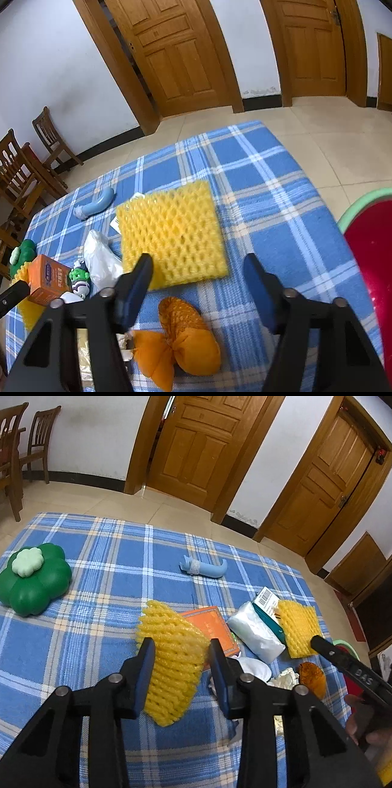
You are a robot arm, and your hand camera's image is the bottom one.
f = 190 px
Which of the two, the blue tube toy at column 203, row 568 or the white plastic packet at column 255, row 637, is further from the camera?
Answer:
the blue tube toy
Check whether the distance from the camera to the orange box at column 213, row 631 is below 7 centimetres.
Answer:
no
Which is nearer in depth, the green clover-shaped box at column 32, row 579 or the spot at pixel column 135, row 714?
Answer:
the spot at pixel column 135, row 714
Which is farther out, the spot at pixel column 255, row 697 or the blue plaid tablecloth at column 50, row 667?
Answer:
the blue plaid tablecloth at column 50, row 667
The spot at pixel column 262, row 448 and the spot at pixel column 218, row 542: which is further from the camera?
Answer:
the spot at pixel column 262, row 448
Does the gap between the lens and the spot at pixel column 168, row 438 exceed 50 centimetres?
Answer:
yes
